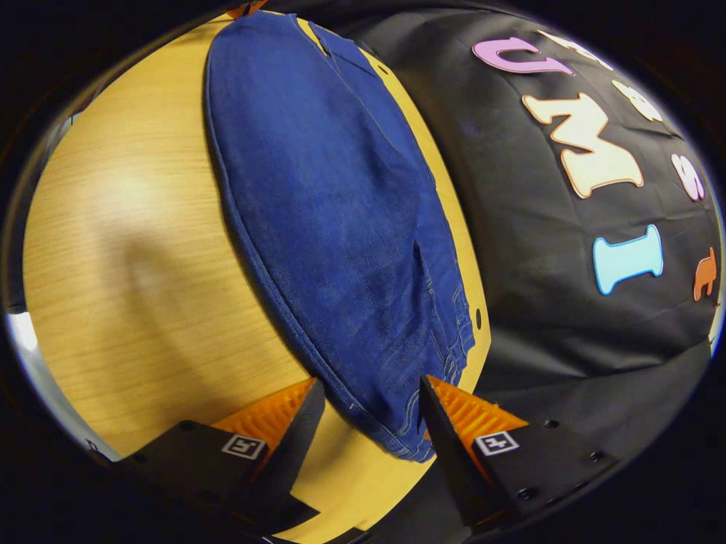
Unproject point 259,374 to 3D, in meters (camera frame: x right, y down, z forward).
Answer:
(-0.054, 0.059, 0.105)

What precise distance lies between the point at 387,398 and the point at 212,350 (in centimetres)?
12.9

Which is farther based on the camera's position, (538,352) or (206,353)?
(538,352)

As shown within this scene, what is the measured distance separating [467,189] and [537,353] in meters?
0.650

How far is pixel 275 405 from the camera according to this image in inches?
3.71

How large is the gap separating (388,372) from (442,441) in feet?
0.303

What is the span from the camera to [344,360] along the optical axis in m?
0.140

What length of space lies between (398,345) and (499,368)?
75.5 cm

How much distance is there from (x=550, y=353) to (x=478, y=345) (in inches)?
15.35

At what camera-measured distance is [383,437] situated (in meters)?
0.145

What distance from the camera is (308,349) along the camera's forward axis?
125 millimetres

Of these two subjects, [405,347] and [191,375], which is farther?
[405,347]

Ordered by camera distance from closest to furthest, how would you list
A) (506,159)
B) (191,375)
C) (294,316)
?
(191,375) → (294,316) → (506,159)

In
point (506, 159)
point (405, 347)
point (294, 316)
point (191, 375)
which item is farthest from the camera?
point (506, 159)

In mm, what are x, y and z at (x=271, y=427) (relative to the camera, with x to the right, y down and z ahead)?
(-38, 72, 75)

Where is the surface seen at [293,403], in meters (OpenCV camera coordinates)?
(-0.034, 0.072, 0.098)

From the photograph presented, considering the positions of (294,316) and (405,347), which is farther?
(405,347)

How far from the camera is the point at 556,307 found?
21.14 inches

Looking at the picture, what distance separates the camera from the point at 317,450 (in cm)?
11.2

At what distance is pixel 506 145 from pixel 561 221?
29.3 cm

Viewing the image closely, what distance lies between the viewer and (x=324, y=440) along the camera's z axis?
12.0 centimetres

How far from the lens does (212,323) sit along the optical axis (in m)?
0.094

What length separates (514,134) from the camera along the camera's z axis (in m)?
0.488
